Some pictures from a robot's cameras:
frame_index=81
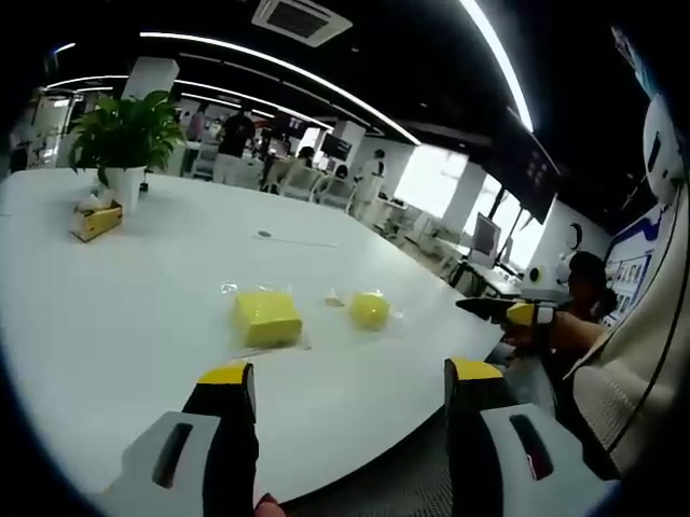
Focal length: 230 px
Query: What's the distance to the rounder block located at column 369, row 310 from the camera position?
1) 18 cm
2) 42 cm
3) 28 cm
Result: 2
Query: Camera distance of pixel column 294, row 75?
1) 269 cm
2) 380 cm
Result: 2
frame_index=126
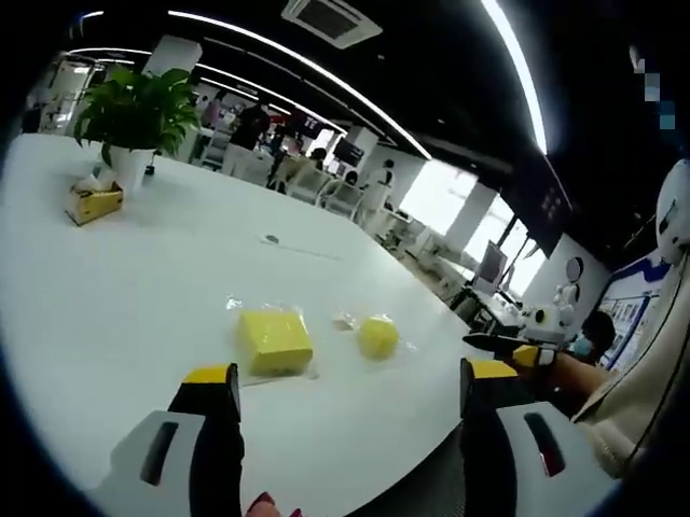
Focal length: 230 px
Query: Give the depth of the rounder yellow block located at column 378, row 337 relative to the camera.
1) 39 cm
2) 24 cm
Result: 1
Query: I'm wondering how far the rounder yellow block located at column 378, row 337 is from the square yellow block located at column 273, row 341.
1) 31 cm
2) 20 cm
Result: 2
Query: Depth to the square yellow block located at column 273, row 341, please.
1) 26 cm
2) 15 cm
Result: 1
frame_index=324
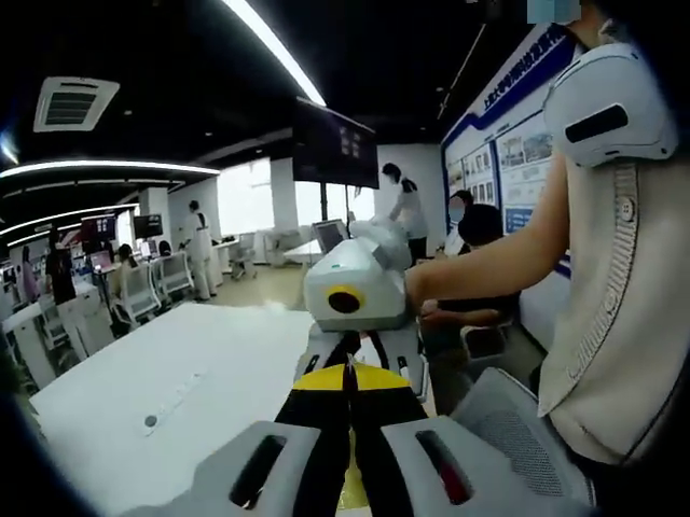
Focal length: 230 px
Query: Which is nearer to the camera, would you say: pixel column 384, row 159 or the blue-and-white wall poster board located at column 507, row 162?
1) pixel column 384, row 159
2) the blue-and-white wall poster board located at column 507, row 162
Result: 2
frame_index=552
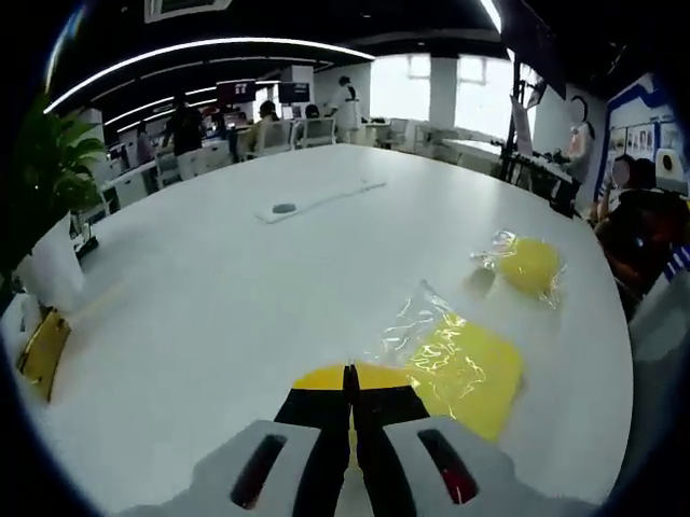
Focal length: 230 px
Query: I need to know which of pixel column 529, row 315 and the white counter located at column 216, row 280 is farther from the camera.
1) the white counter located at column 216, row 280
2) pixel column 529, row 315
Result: 1
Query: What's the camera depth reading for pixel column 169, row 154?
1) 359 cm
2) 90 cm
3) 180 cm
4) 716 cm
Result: 3
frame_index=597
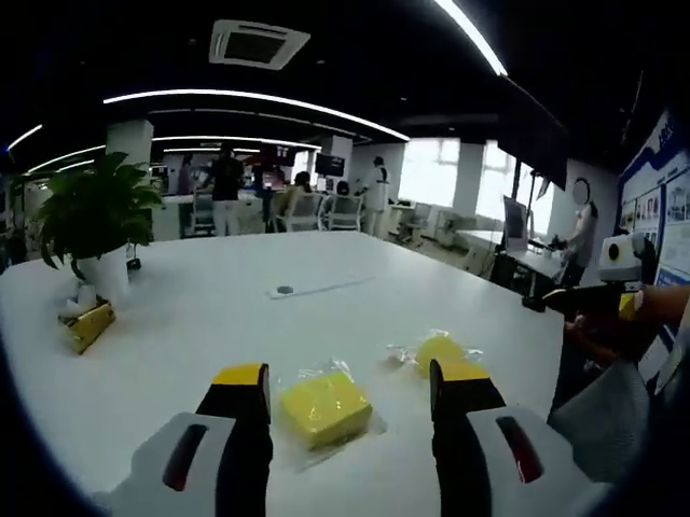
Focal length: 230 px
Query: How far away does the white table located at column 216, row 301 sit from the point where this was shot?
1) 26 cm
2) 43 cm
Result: 2
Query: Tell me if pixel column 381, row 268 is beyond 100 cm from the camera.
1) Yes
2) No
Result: 2
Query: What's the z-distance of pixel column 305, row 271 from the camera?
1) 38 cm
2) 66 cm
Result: 2
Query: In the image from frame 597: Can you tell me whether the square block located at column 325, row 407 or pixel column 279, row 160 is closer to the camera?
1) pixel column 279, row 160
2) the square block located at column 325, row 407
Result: 2
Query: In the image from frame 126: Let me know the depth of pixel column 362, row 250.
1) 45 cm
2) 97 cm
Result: 2
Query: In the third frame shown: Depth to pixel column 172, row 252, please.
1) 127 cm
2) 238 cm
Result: 2
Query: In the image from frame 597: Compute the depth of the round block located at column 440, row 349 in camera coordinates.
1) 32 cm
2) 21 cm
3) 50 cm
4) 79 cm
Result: 1
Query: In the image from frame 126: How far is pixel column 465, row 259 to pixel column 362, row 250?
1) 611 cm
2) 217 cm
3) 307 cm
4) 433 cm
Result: 4
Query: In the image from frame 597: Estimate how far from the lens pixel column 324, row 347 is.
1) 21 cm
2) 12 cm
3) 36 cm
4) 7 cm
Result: 3
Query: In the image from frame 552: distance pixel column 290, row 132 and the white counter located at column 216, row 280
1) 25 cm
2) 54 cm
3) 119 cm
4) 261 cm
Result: 4
